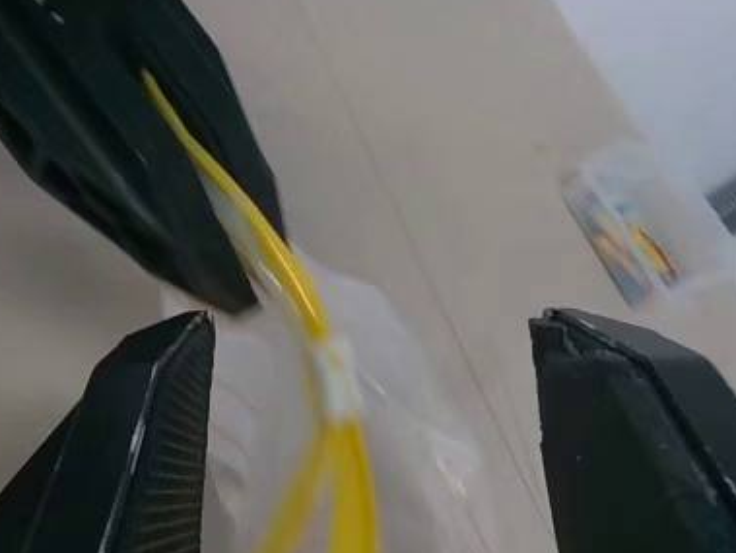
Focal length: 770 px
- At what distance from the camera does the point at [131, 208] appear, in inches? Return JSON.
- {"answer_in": 4.4}
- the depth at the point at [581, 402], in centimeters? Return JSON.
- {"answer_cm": 8.4}
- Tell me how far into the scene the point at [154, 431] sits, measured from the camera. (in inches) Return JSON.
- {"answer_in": 2.8}
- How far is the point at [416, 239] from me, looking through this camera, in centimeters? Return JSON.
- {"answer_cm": 34.7}
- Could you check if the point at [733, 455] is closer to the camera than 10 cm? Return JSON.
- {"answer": true}
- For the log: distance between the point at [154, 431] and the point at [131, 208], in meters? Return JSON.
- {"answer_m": 0.051}
